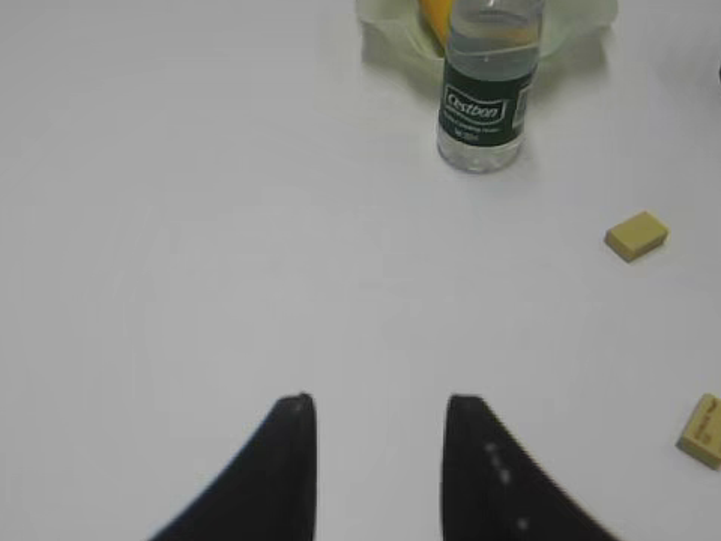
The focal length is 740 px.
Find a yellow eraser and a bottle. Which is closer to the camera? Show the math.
Yellow eraser: at (708, 439), depth ~ 36.6 cm
Bottle: at (497, 6), depth ~ 42.8 cm
Compare the depths: 36.6 < 42.8
Closer: yellow eraser
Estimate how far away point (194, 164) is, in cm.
51.0
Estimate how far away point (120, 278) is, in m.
0.443
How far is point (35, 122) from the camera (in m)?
0.538
